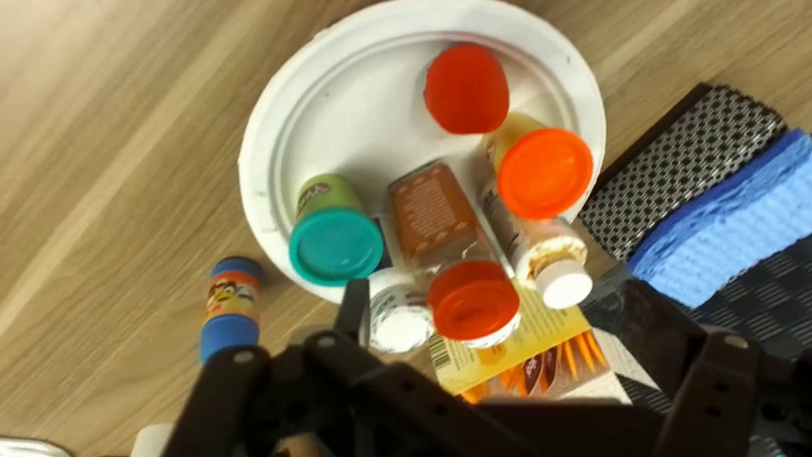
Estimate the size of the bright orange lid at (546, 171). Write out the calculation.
True span ≈ 4.9 cm
Endpoints: (505, 202), (585, 143)
Span in the image = √((585 - 505)² + (202 - 143)²) = 99 px
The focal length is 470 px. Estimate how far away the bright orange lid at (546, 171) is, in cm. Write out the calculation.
Distance = focal length · true span / span in the image = 470 · 4.9 / 99 = 23.3 cm
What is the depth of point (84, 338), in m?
0.326
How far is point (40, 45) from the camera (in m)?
0.212
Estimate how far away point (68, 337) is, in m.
0.323
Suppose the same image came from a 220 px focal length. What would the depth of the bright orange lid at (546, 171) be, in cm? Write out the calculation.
Distance = focal length · true span / span in the image = 220 · 4.9 / 99 = 10.9 cm
